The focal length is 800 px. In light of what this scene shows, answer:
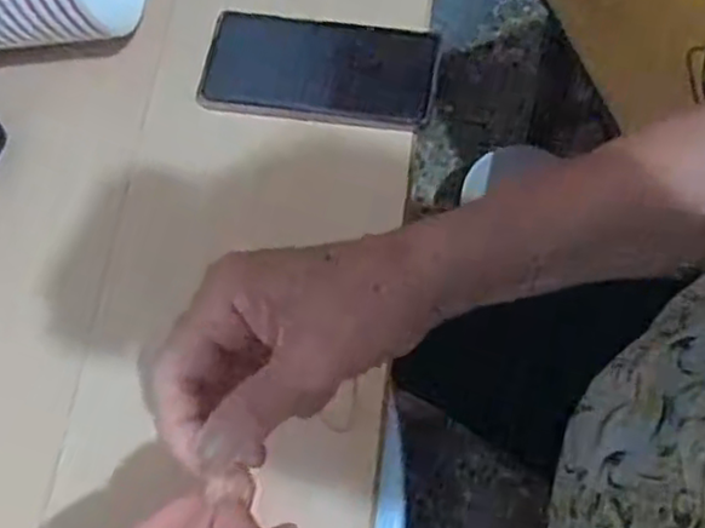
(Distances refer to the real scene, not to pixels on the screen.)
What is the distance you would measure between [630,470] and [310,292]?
230 millimetres

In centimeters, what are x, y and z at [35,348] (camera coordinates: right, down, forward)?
(-22.1, 5.7, 58.7)

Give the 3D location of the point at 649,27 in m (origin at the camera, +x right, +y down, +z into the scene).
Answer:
(0.319, -0.254, 0.819)

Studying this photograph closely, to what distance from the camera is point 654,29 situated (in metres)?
0.82

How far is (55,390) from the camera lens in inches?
23.40

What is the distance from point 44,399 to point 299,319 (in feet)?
1.11

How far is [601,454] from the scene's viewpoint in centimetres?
45.9

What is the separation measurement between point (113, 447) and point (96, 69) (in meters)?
0.26

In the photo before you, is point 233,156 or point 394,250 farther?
point 233,156

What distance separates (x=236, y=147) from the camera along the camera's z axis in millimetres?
565

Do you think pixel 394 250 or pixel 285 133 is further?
pixel 285 133

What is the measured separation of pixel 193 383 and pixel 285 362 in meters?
0.04

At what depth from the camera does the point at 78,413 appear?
1.821ft

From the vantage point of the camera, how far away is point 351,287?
328 millimetres

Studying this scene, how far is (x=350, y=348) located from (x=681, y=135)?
0.20 metres

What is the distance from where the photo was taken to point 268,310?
326 millimetres

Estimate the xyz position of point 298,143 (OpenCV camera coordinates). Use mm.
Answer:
(-37, -85, 560)

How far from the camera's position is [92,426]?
1.797 ft

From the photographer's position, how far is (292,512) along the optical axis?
21.82 inches

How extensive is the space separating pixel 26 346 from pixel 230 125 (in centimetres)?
21.1
